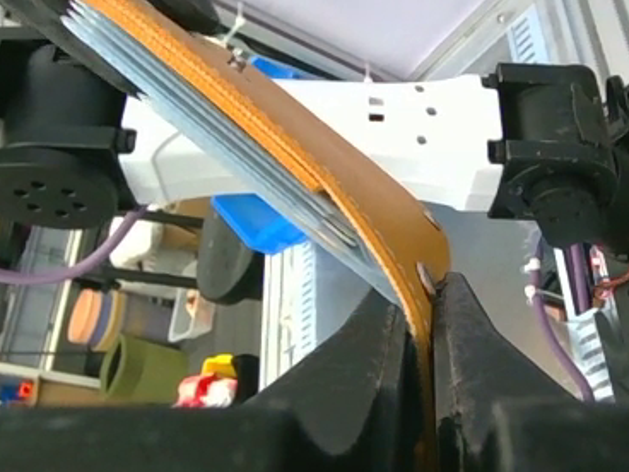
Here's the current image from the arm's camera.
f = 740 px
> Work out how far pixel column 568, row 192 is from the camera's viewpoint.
about 374 mm
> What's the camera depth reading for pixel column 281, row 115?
about 126 mm
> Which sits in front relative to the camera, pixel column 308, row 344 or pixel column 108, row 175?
pixel column 108, row 175
